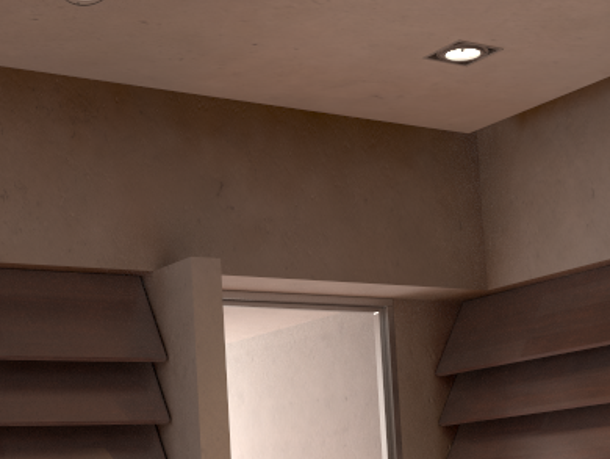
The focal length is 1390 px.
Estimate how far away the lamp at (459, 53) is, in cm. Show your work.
Endpoints: (428, 58), (499, 49)
True size ≈ 20.5 cm
Apparent size = √((499 − 428)² + (58 − 49)²) = 72 px
Distance from the camera = focal length × true size / apparent size = 1390 × 20.5 / 72 = 395.8 cm
